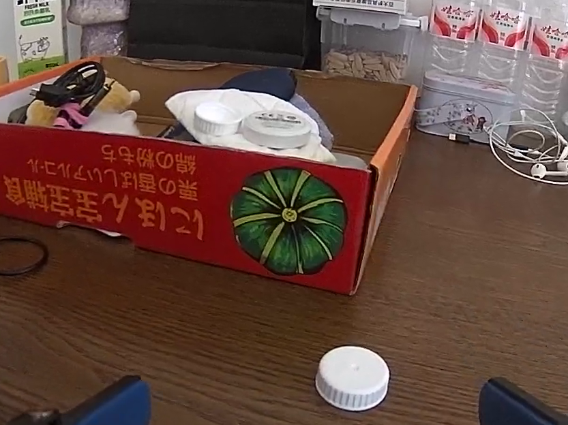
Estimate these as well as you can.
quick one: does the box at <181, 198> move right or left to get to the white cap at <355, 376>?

right

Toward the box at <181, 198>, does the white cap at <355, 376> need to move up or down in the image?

up

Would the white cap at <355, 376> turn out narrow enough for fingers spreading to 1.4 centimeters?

no

